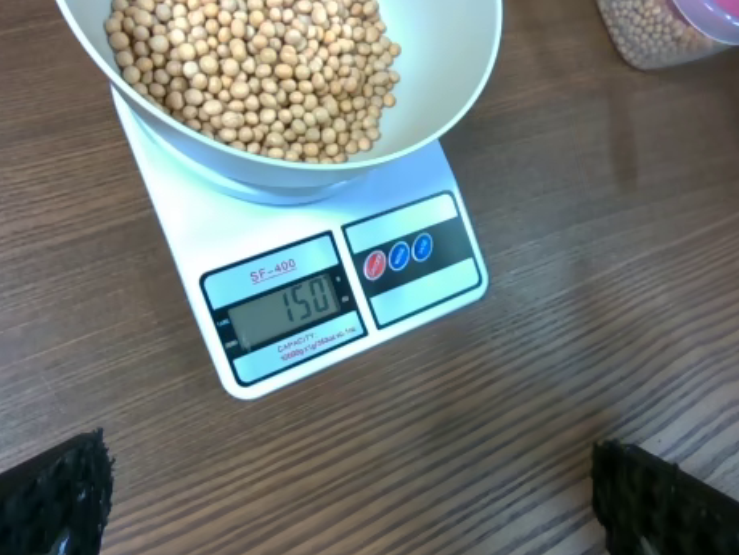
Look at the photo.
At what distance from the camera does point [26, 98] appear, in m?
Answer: 0.245 metres.
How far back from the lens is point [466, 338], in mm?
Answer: 296 millimetres.
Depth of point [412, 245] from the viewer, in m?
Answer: 0.274 metres.
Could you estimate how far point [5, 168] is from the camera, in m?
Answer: 0.237 metres.
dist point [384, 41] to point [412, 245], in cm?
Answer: 10.3 centimetres.
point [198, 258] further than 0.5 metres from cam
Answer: No.
